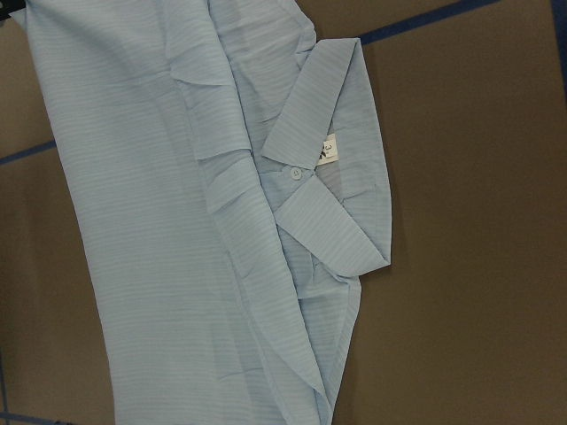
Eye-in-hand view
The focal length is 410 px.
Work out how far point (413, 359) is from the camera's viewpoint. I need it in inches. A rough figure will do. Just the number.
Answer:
14
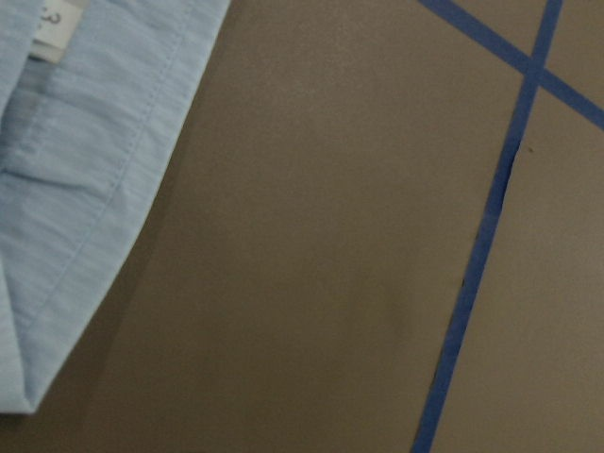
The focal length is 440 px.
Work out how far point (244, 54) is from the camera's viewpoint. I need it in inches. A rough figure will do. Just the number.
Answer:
6
